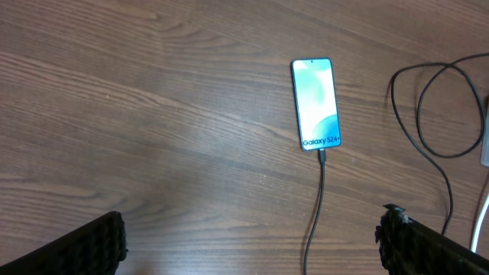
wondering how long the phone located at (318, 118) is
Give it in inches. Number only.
6.2

